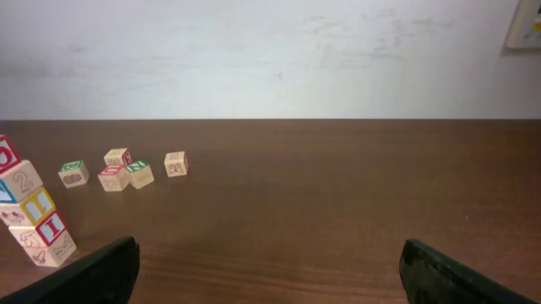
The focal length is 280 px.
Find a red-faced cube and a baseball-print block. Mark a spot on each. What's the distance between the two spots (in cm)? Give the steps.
Red-faced cube: at (113, 176), depth ~ 41.0 cm
Baseball-print block: at (73, 176), depth ~ 43.6 cm
Gap across the image ~ 7.9 cm
Depth gap = 43.6 - 41.0 = 2.6 cm
Straight-line distance = sqrt(gap across the image**2 + depth gap**2) = sqrt(7.9**2 + 2.6**2) = 8.3 cm
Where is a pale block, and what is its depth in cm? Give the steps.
Pixel: (175, 161)
Edge pixels: (174, 152), (177, 176)
Apparent size = sqrt((177 - 174)**2 + (176 - 152)**2) = 24 px
Actual size ~ 4.0 cm
Distance = focal length * actual size / apparent size = 280 * 4.0 / 24 = 46.7 cm
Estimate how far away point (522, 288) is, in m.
0.253
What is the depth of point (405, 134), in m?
0.534
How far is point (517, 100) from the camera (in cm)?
54.7
